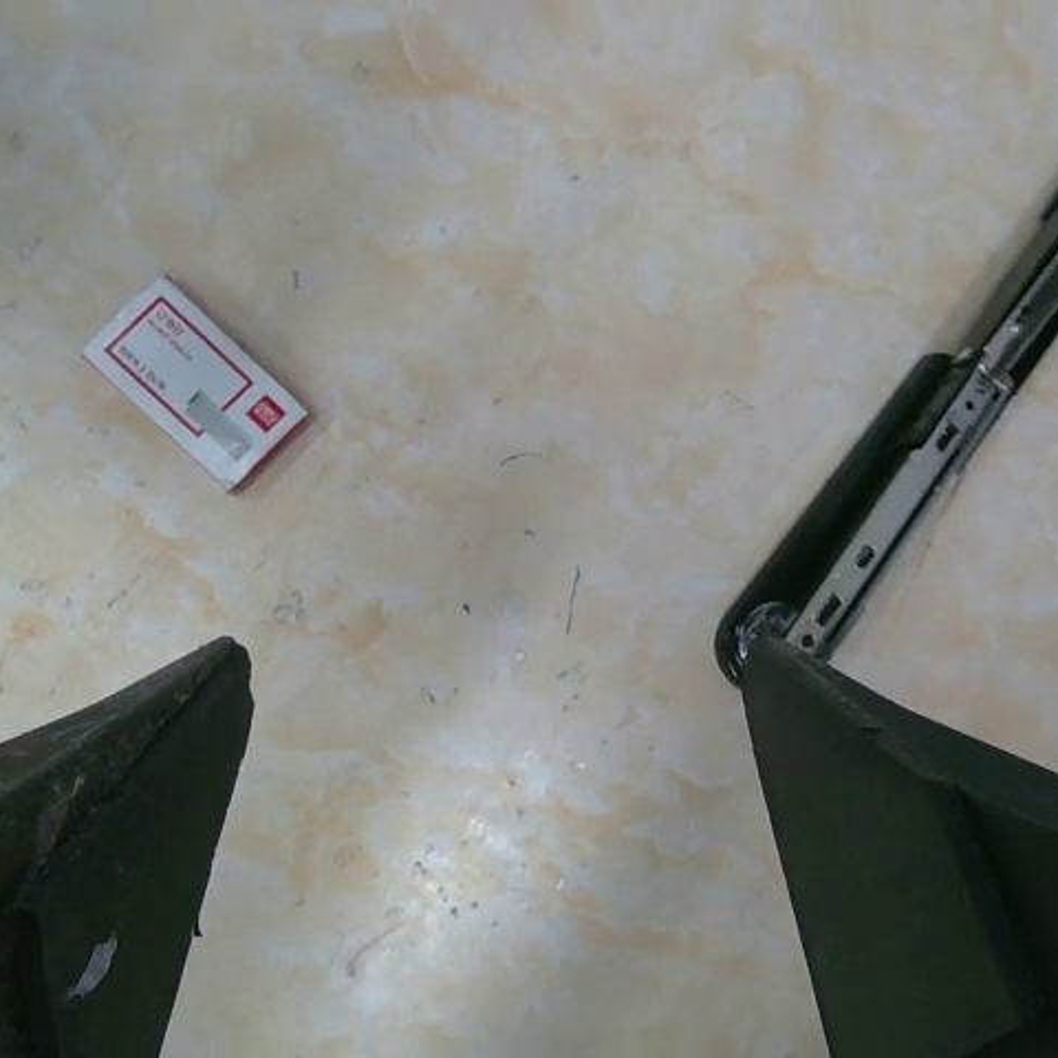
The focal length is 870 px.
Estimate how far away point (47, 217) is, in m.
0.298
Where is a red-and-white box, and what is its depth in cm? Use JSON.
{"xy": [164, 353], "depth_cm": 29.9}
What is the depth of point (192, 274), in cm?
30.4
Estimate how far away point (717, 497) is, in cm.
32.8
